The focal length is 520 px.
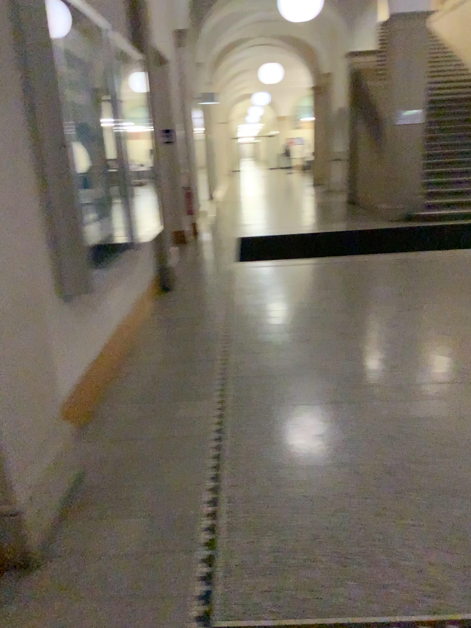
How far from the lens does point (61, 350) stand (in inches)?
115

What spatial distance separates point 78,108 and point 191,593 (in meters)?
2.73

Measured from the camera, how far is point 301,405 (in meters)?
2.93

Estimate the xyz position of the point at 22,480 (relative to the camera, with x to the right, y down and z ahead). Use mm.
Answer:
(-798, 653, 1959)

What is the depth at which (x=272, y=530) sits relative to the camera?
6.49 feet

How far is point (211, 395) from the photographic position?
3111 millimetres

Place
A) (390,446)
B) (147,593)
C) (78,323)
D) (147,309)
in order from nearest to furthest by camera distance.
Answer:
1. (147,593)
2. (390,446)
3. (78,323)
4. (147,309)

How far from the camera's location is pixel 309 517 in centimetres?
203

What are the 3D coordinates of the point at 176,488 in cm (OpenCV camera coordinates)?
(-25, 78, 225)

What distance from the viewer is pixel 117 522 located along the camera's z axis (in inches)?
81.0

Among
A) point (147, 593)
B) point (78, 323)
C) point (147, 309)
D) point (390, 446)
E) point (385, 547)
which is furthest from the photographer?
point (147, 309)

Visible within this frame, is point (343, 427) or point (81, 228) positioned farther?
point (81, 228)

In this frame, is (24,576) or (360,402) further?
(360,402)

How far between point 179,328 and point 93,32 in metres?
2.21

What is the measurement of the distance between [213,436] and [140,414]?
500mm

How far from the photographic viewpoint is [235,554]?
73.8 inches

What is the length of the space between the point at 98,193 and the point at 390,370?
7.42 feet

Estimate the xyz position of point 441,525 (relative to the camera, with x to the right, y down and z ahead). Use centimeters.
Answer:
(79, 83, 198)

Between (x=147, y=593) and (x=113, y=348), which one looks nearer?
(x=147, y=593)

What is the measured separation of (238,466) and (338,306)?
2.51m

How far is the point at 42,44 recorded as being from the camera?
2594 mm

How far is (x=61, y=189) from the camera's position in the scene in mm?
2695

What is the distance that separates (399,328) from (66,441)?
2562 millimetres
